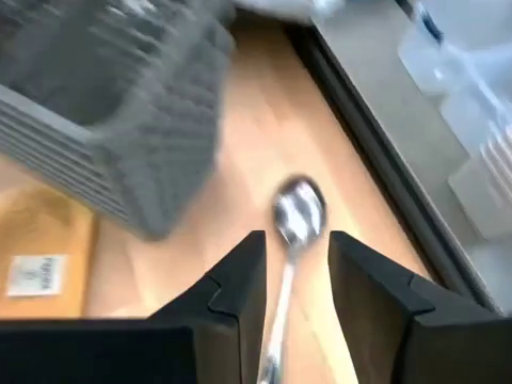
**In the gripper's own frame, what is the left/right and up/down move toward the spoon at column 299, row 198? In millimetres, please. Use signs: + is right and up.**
[16, -42]

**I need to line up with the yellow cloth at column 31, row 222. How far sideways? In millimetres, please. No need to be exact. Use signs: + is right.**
-158

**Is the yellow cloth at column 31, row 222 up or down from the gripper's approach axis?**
down

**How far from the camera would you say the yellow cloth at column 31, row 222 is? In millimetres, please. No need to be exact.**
218

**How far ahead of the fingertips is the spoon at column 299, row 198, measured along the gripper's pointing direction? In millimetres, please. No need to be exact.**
148

